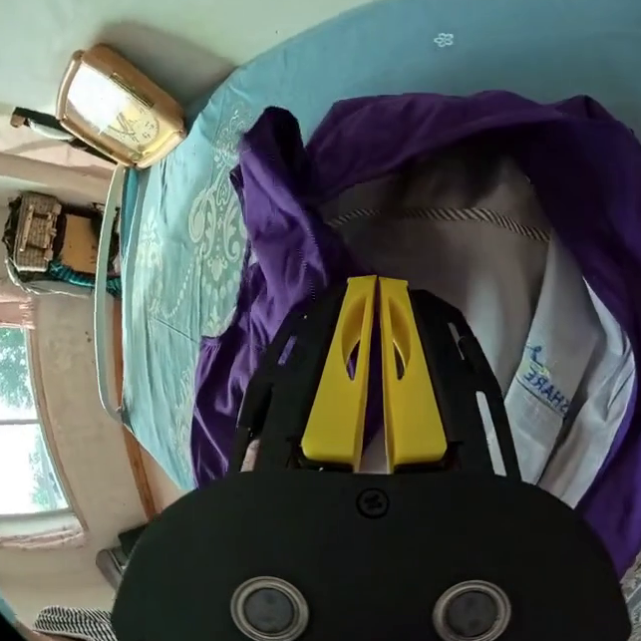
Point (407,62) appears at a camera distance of 255 mm.
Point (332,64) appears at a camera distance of 332 mm.
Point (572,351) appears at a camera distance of 166 mm.
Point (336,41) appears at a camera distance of 325 mm.
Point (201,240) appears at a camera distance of 560 mm.
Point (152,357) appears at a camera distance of 750 mm.
